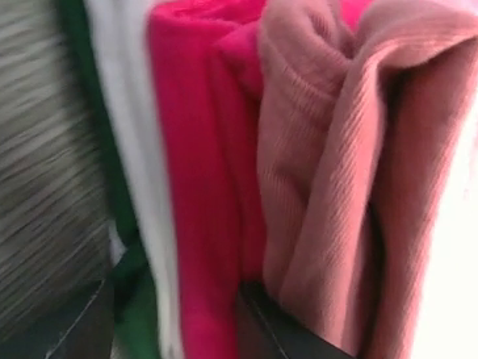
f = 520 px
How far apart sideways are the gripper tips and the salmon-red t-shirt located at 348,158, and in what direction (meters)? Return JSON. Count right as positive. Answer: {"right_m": 0.036}
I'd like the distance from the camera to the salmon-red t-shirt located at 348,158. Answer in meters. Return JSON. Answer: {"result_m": 0.099}
